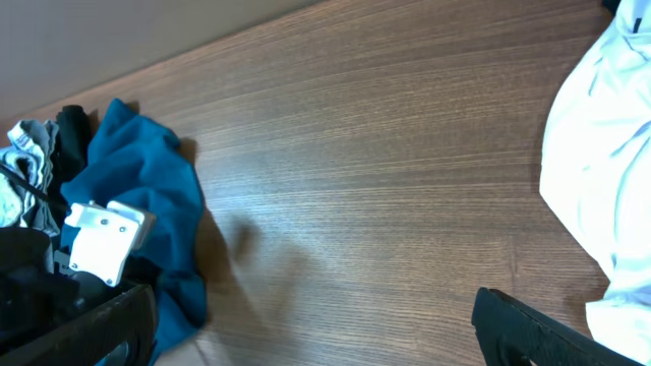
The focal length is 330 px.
> gripper has to go left to reach the blue garment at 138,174?
a) Yes
b) No
a)
> Should the hand be moved left or right to match up with the cloth at 595,174?
a) right
b) left
a)
> Tell me how much farther the gripper must advance to line up with the blue garment.
a) 340 millimeters
b) 637 millimeters
a)
